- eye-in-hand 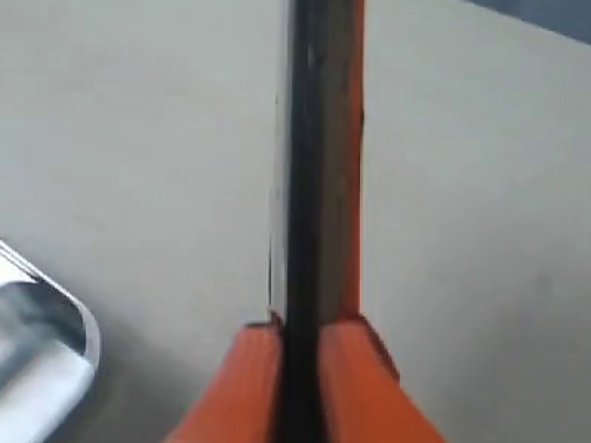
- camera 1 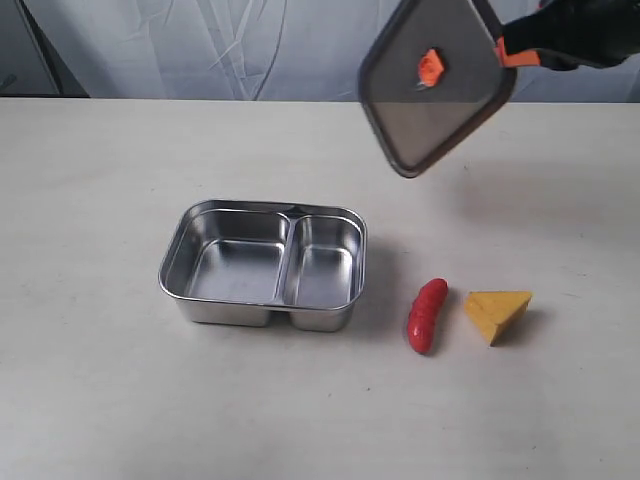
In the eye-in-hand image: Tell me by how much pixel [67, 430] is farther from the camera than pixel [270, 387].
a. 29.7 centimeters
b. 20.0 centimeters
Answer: a
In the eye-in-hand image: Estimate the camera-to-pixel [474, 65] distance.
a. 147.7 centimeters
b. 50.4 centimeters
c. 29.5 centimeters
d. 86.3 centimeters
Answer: b
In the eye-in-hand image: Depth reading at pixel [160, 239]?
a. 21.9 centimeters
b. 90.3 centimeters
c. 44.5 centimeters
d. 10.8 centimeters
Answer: c
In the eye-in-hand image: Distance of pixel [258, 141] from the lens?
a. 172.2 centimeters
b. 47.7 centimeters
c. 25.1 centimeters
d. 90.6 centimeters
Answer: b
